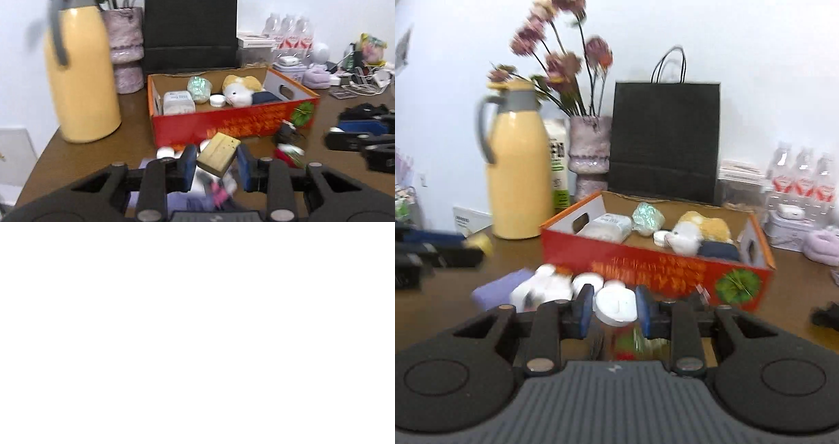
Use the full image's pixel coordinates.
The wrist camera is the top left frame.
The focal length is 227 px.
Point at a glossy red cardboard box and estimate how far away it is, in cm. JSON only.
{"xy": [235, 122], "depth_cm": 38.5}
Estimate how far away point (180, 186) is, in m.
0.101
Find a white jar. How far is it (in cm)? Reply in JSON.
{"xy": [178, 102], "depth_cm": 45.5}
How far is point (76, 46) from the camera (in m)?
0.316
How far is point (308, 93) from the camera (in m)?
0.452
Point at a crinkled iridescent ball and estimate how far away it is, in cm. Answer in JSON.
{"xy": [199, 87], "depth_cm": 52.2}
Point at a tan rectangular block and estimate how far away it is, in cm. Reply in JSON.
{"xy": [219, 152], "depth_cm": 15.3}
